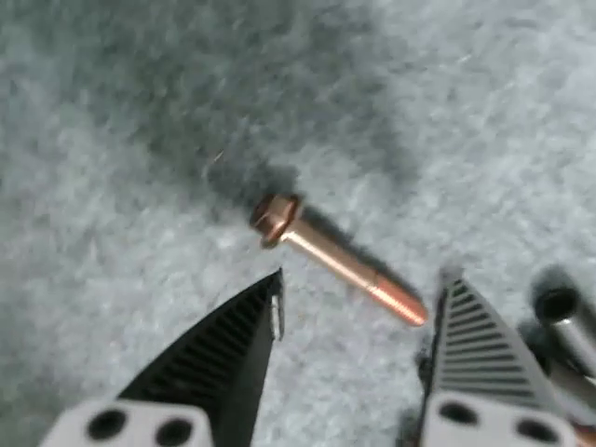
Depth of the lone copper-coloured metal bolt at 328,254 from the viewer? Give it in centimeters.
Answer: 13.9 cm
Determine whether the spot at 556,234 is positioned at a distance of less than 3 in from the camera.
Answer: no
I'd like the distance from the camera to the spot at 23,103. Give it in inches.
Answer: 4.8 in
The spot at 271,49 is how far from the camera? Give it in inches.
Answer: 5.1 in
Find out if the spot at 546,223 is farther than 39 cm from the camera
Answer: no
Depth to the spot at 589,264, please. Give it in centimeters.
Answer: 16.7 cm
